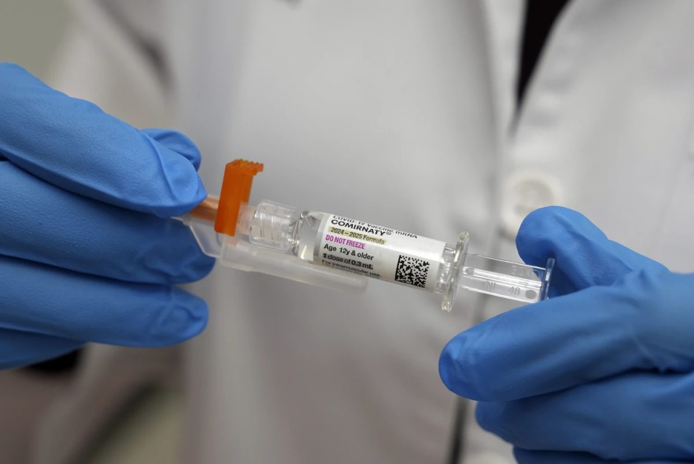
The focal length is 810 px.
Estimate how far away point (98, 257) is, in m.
0.187
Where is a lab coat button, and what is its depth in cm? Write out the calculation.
Location: (526, 197)
Edges: (501, 224), (549, 173)
Size in pixels = √((549 - 501)² + (224 - 173)²) = 70 px
True size ≈ 1.7 cm
Distance = focal length · true size / size in pixels = 810 · 1.7 / 70 = 19.7 cm
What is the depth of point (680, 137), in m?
0.193
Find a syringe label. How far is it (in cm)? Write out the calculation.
Location: (377, 252)
Edges: (318, 237), (438, 266)
Size in pixels = √((438 - 318)² + (266 - 237)²) = 123 px
True size ≈ 2.7 cm
Distance = focal length · true size / size in pixels = 810 · 2.7 / 123 = 17.8 cm
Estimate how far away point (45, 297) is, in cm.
18.7
